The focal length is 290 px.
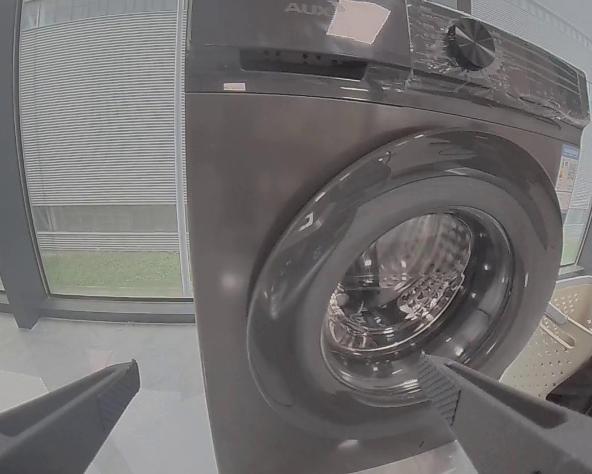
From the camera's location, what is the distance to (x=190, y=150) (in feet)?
0.821

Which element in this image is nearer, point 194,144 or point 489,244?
point 194,144

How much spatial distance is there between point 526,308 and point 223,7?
0.557 metres

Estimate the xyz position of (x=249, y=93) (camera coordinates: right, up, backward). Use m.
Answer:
(-0.040, 0.127, -0.240)

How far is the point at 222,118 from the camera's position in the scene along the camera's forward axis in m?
0.244

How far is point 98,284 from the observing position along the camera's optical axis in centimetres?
94.8

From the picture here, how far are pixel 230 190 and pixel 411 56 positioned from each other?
0.221 m

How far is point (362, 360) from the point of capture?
17.65 inches

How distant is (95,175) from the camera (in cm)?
81.4

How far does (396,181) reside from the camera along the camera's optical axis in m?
0.286

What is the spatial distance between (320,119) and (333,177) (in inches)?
2.27

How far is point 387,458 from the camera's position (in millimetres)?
545

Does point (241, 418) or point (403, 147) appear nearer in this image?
point (403, 147)

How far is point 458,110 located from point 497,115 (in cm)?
6.3

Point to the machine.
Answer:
[375,235]

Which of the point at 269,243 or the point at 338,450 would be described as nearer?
the point at 269,243

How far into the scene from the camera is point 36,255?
0.844 metres

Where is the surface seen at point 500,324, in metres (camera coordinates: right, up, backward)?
(0.327, -0.143, -0.411)
